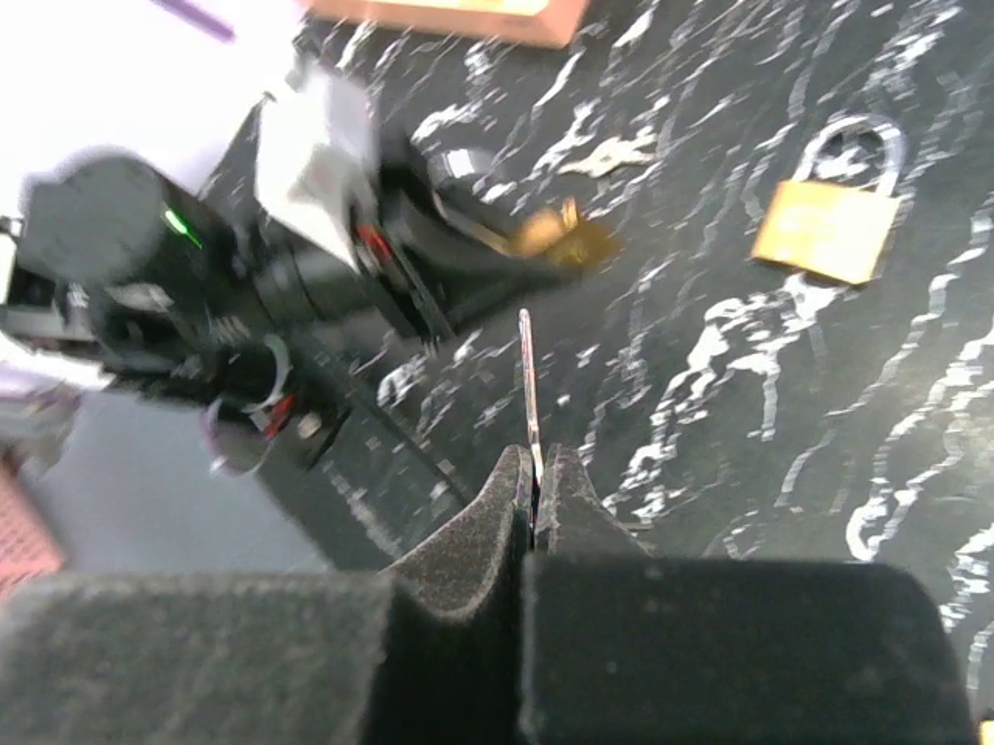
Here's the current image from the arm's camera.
Input: If a grasp were aimed at the exact centre of this view, on which side of the gripper would the steel shackle be, right or left?
Output: right
Input: Which border of the image, left or right, is nearer to the padlock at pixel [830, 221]?
Output: right
